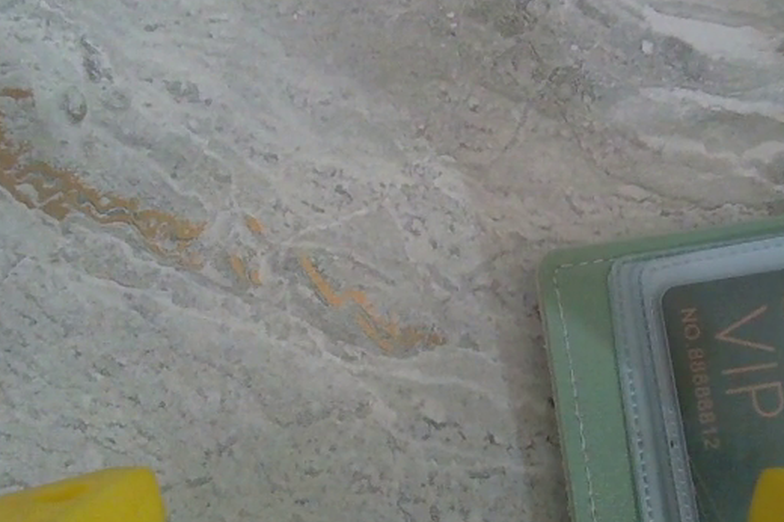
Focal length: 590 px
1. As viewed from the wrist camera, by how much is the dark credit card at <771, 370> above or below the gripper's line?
12 mm up
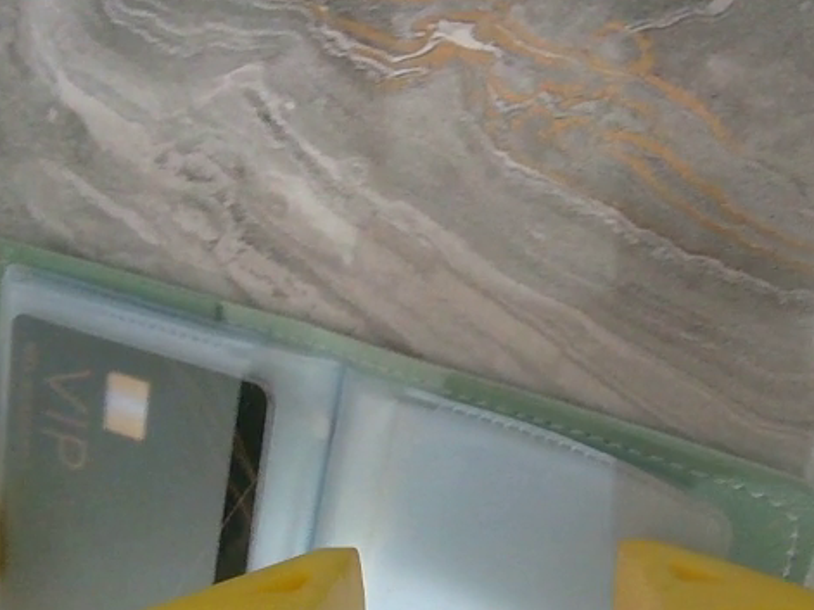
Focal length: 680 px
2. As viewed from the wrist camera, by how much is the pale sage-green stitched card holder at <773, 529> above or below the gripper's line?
2 mm up
